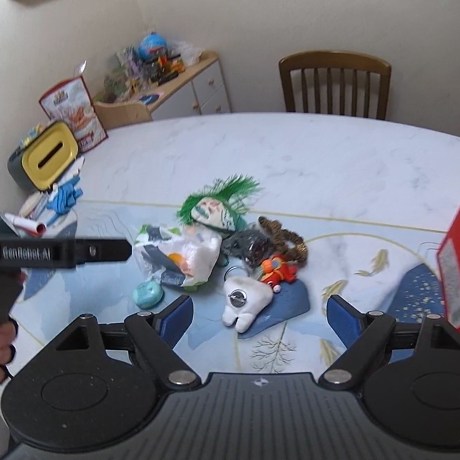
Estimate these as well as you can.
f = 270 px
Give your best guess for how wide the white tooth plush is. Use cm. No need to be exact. 4 centimetres
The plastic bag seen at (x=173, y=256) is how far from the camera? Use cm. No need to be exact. 26 centimetres
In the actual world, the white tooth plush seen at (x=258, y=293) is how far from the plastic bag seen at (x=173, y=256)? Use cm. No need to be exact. 9 centimetres
